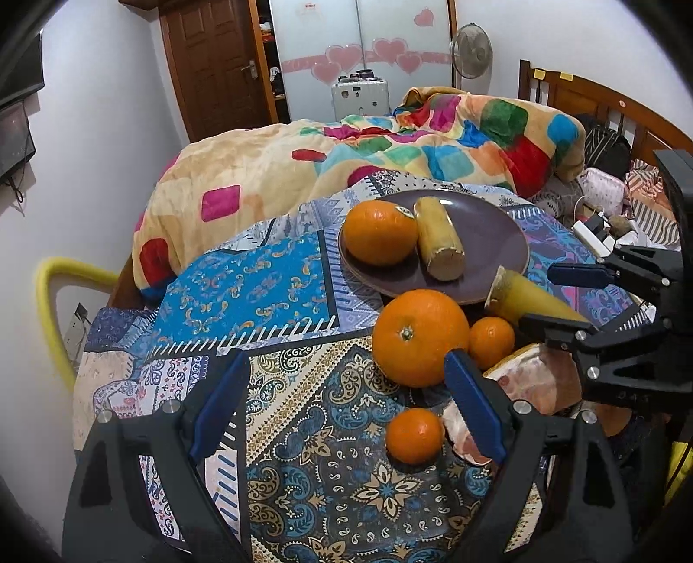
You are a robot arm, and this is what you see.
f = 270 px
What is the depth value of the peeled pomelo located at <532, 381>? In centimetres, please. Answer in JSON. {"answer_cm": 12.3}
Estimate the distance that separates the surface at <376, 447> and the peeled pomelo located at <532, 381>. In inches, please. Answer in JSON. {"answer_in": 4.1}
